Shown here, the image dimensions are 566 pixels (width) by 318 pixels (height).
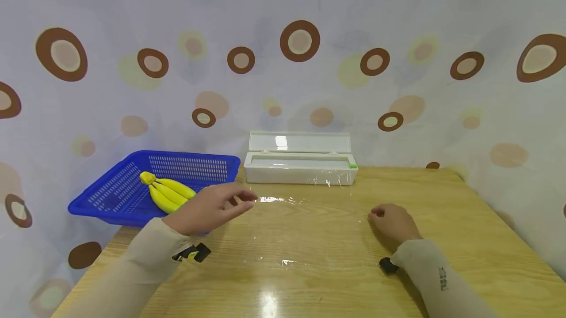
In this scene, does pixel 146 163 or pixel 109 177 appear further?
pixel 146 163

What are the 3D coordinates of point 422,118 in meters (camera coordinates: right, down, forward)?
(0.440, -0.141, 0.667)

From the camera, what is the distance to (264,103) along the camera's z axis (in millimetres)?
669

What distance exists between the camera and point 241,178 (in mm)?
707

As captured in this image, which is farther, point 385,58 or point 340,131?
point 340,131

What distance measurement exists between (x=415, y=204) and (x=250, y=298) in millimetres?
510

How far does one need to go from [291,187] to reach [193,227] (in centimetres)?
39.2

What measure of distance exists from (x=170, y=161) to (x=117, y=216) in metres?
0.216

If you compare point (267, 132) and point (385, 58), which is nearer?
point (385, 58)

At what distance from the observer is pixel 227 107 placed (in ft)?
2.198

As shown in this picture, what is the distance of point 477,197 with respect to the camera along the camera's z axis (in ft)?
2.090

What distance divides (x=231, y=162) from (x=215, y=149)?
0.150 metres

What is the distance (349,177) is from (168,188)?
526 millimetres

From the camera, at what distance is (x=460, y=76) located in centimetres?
58.3

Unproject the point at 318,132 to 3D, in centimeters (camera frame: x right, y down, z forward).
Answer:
(13.4, -10.3, 73.2)

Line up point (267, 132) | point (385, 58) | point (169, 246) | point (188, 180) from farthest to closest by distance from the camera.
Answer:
point (267, 132) > point (188, 180) > point (385, 58) > point (169, 246)

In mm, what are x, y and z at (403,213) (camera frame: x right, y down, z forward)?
(290, 136, 503)

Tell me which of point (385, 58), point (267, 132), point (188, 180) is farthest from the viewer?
point (267, 132)

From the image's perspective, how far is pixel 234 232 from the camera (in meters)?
0.549

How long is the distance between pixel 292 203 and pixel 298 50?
454 millimetres

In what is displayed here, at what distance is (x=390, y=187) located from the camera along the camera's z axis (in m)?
0.678

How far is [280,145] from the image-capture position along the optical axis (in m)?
2.119

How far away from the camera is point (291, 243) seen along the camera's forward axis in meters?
0.523
